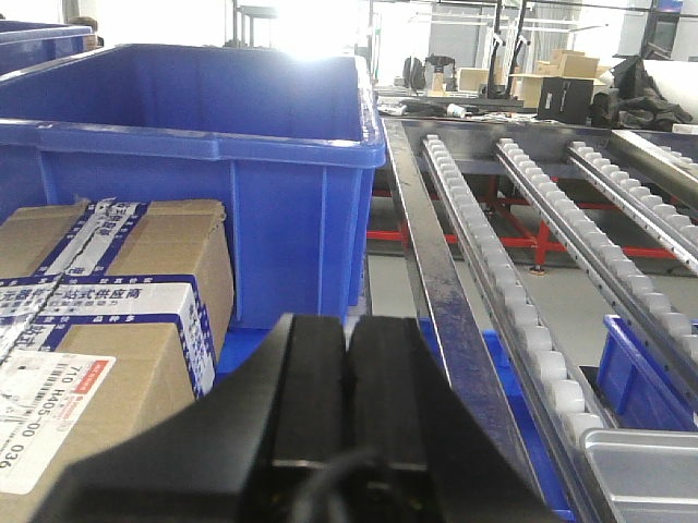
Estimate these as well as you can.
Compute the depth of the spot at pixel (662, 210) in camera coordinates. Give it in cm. About 78.9 centimeters
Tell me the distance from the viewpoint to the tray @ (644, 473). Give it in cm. About 33.0 centimeters
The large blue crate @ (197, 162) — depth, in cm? About 38.2 centimeters
